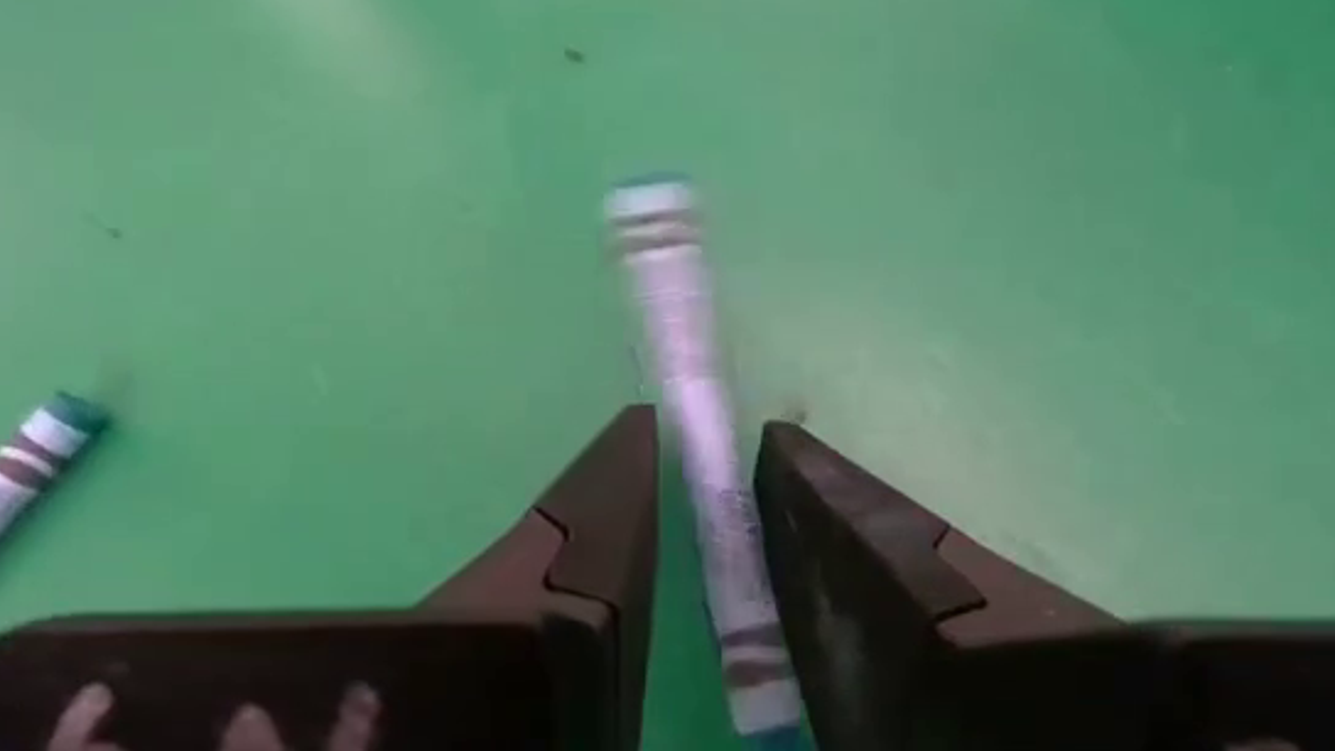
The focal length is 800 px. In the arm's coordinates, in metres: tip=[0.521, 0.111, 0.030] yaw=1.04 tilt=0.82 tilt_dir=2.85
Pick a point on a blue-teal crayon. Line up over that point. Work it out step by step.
Blue-teal crayon: pixel (680, 342)
Spot straight below the gripper: (731, 454)
Error right in the image ~ -0.006 m
Error up in the image ~ 0.016 m
Image right, in the arm's axes = (cos(yaw), sin(yaw)) = (cos(1.04), sin(1.04)) = (0.506, 0.862)
Image up, in the arm's axes = (-sin(yaw), cos(yaw)) = (-0.862, 0.506)
Move = error right * image right + error up * image up = -0.006 * (0.506, 0.862) + 0.016 * (-0.862, 0.506) = (-0.017, 0.003) m
Target = tip + move = (0.521, 0.111) + (-0.017, 0.003) = (0.504, 0.114) m
Length of the move = sqrt((-0.017)**2 + 0.003**2) = 0.017 m
Lined up to begin with (within 0.02 m)? 0.017 < 0.02, so yes
